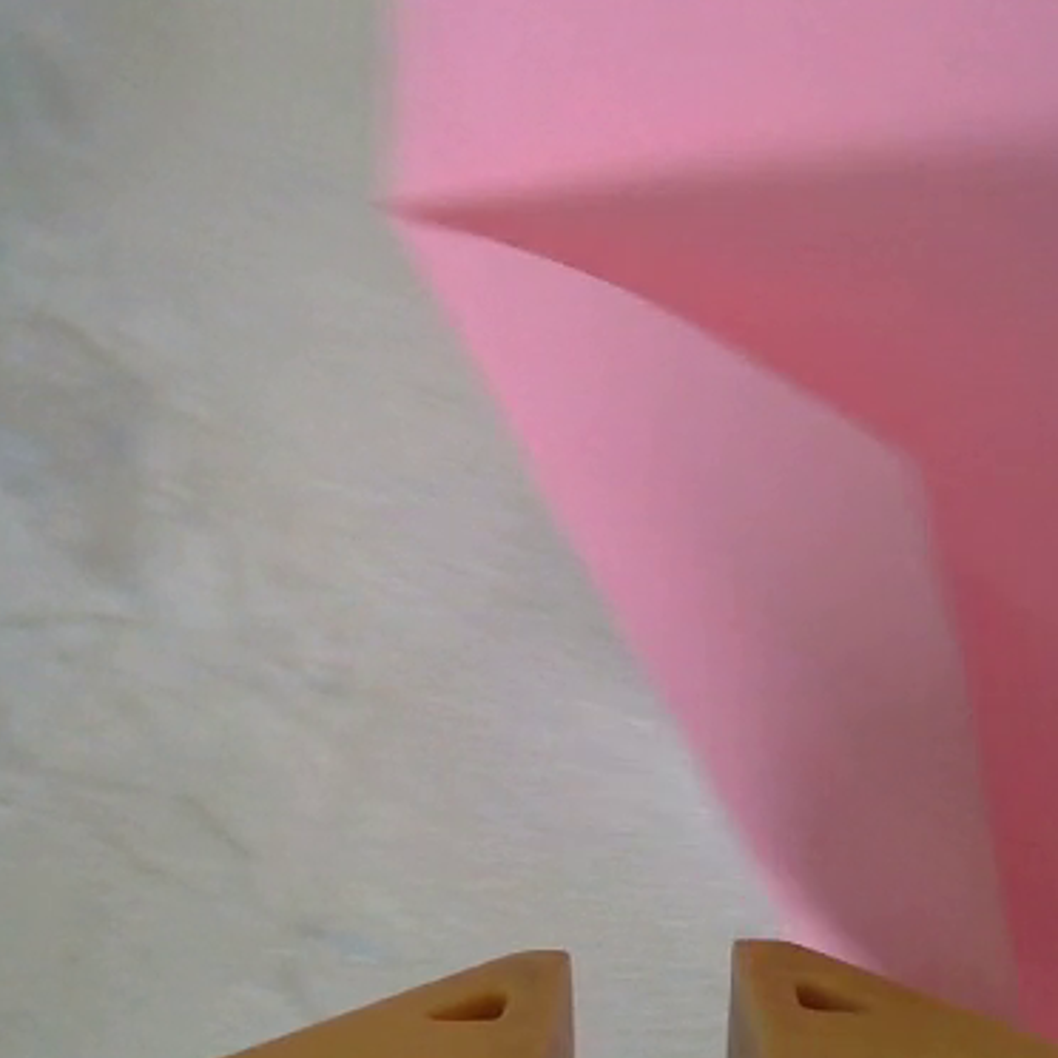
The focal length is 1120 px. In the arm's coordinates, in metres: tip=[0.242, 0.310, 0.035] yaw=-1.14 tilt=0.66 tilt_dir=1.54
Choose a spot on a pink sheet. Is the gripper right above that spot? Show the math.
Pink sheet: at (885, 265)
Where the gripper would land: (810, 879)
Gap right in the picture ≈ 0.007 m
Gap up in the picture ≈ 0.061 m
Picture right, in the arm's axes = (cos(yaw), sin(yaw)) = (cos(-1.14), sin(-1.14)) = (0.418, -0.909)
Picture up, in the arm's axes = (-sin(yaw), cos(yaw)) = (0.909, 0.418)
Move = gap right × picture right + gap up × picture up = 0.007 × (0.418, -0.909) + 0.061 × (0.909, 0.418) = (0.058, 0.019) m
New position = tip + move = (0.242, 0.310) + (0.058, 0.019) = (0.300, 0.329) m
Distance to move = √(0.058² + 0.019²) = 0.061 m
Lined up (within 0.02 m)? 0.061 ≥ 0.02, so no
